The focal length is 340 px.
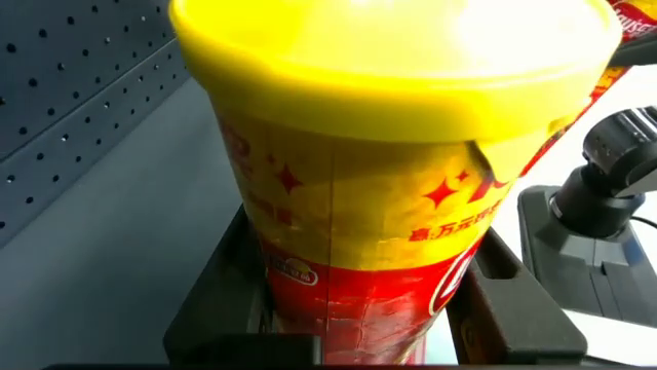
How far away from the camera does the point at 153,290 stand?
22.9 cm

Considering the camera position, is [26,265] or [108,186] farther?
[108,186]

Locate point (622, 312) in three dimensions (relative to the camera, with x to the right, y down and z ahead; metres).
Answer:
(0.335, 0.138, 0.379)

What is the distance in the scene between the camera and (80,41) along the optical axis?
10.79 inches

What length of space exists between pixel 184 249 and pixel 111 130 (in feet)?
0.527

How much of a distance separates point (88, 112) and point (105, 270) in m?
0.148

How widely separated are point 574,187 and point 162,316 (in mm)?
488

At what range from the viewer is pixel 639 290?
0.399 m

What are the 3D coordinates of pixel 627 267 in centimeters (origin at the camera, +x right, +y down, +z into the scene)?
(37.6, 9.6, 41.7)

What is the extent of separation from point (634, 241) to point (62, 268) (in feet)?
2.063

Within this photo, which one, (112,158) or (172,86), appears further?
(172,86)

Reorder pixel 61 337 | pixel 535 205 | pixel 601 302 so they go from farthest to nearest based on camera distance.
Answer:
pixel 535 205, pixel 601 302, pixel 61 337

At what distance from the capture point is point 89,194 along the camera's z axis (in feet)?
0.930

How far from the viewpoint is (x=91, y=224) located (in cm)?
26.2

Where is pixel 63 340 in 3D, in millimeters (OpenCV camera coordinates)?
(-162, 91, 205)

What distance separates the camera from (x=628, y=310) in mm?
381

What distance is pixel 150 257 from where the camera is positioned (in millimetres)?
245

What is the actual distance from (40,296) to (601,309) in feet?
1.759

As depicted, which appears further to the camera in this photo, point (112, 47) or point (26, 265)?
point (112, 47)

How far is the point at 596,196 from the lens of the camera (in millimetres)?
415

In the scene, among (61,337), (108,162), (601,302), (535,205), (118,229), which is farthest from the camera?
(535,205)

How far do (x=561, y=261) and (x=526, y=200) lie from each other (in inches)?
4.05

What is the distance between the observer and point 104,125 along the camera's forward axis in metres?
0.313
